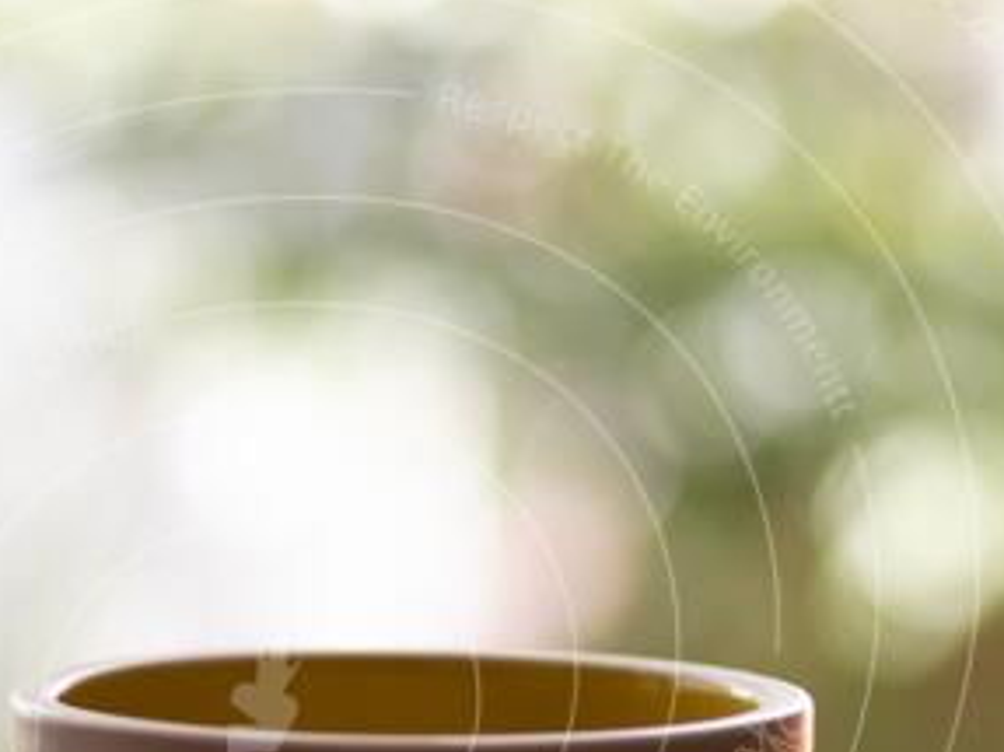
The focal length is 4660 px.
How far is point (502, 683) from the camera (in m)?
0.56
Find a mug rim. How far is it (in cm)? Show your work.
Location: (687, 673)
Opposite edges: (15, 701), (806, 701)
Apparent span = 806 - 15 = 791 px
Physical span ≈ 9.0 cm
Depth = focal length × physical span / apparent span = 4660 × 9.0 / 791 = 53.0 cm
